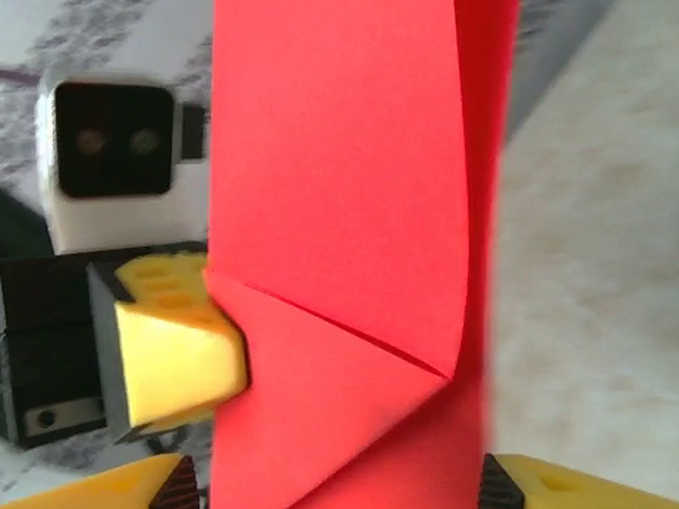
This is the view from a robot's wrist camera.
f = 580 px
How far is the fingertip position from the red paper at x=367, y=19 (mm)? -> 77 millimetres
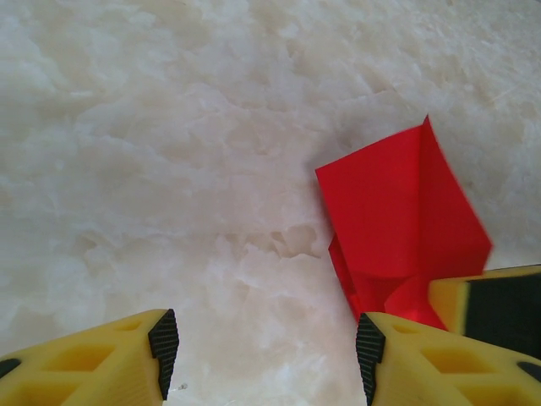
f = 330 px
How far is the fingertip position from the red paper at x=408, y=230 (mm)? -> 179 millimetres
